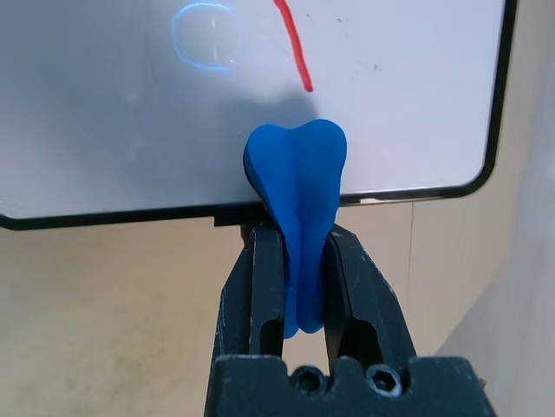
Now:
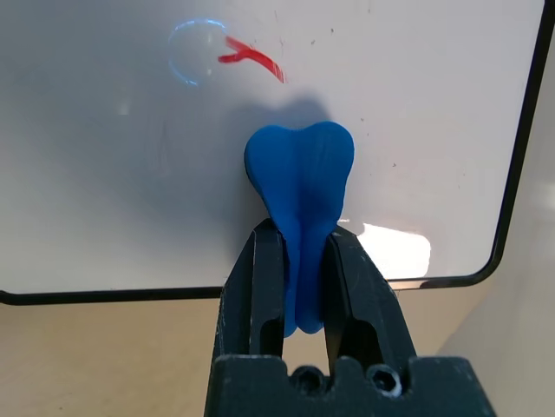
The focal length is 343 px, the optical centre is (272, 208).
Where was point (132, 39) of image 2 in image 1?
out of view
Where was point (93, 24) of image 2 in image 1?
out of view
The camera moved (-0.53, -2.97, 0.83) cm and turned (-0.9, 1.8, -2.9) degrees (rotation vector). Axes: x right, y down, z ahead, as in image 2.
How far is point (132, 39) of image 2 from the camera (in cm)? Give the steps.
In image 1: out of view, so can't triangulate
Depth by eye ~ 11.1 cm
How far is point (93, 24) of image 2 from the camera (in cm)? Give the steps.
In image 1: out of view, so can't triangulate
Depth by eye ~ 10.8 cm
